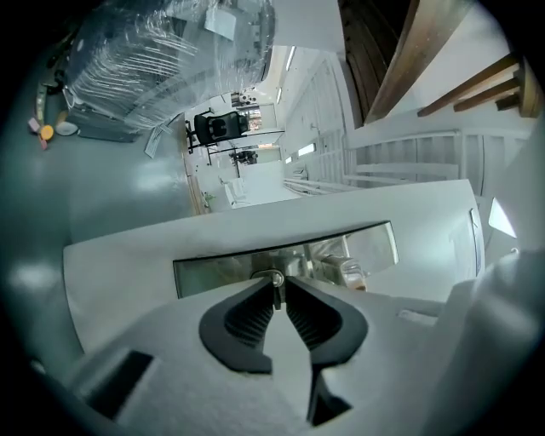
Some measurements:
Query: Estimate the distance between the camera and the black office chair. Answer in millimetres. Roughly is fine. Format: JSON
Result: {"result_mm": 1873}
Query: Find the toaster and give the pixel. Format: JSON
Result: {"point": null}
